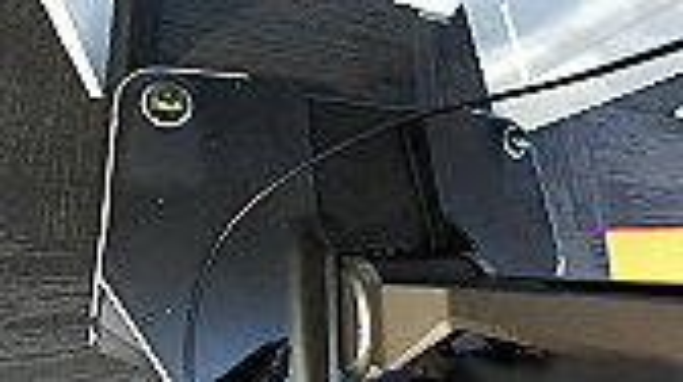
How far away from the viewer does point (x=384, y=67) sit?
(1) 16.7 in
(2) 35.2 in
2
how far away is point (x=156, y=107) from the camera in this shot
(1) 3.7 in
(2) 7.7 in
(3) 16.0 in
3
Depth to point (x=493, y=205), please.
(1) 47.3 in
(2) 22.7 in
2
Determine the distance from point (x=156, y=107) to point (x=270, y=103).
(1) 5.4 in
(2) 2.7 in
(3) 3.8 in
1
